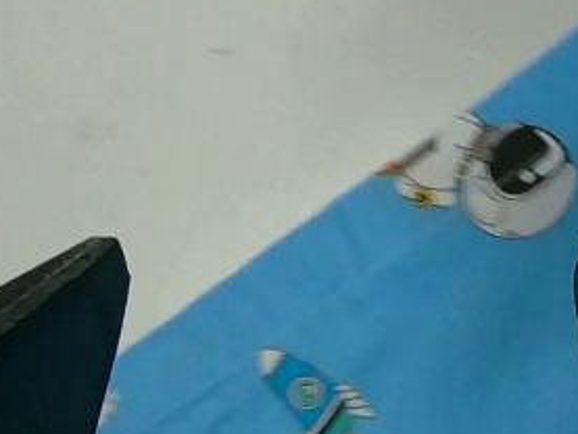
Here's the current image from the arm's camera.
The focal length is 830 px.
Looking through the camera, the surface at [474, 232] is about 25.7cm away.
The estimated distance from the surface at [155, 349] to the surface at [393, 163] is 10.8cm.
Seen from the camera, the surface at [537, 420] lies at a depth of 25.0cm.
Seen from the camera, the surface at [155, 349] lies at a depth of 30.1cm.
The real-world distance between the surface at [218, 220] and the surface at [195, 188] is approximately 1.4cm.
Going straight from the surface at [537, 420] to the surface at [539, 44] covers 11.5cm.
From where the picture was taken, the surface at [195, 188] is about 29.7cm away.
